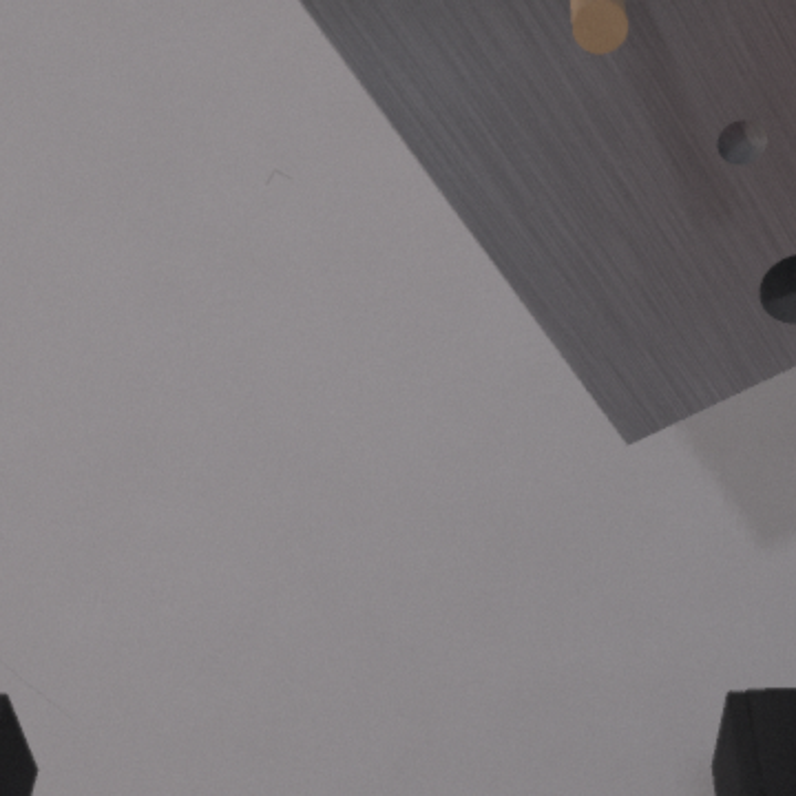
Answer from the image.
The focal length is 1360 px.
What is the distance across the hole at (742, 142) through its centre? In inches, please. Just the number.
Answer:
0.3
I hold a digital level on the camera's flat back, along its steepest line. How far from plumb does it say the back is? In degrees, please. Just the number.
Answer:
53
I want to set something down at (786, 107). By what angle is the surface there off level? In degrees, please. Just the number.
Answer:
0
